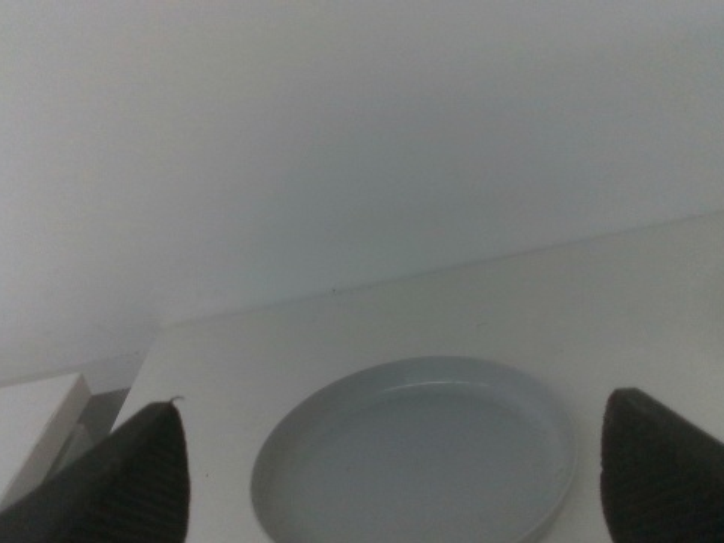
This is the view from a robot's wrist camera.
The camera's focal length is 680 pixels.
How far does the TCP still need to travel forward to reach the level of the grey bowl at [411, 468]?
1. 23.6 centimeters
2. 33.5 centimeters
1
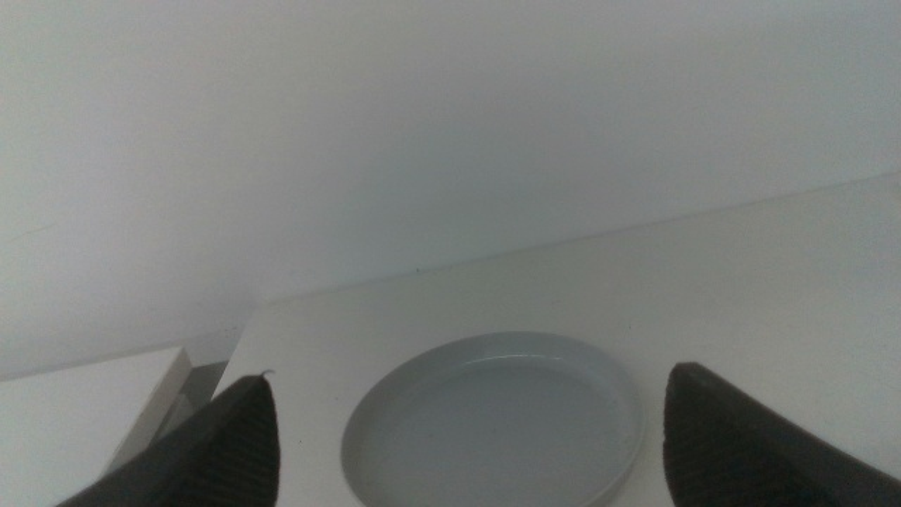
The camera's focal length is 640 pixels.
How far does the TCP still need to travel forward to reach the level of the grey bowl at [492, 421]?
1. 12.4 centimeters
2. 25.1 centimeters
2
